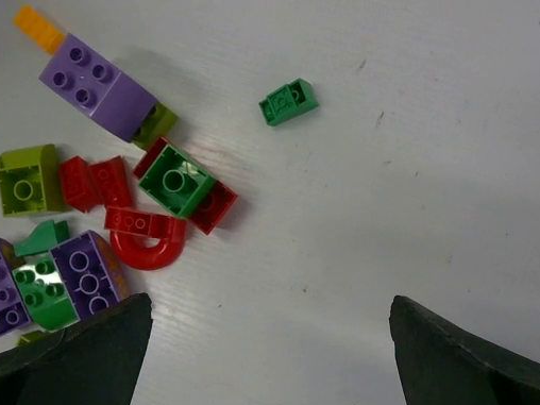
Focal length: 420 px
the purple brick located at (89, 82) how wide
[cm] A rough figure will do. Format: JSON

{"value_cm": 3}

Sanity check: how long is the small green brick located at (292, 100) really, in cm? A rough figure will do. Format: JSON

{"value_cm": 3}

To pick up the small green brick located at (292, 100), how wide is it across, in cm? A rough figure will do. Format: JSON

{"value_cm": 2}

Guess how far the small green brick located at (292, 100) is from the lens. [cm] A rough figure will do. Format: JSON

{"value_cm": 26}

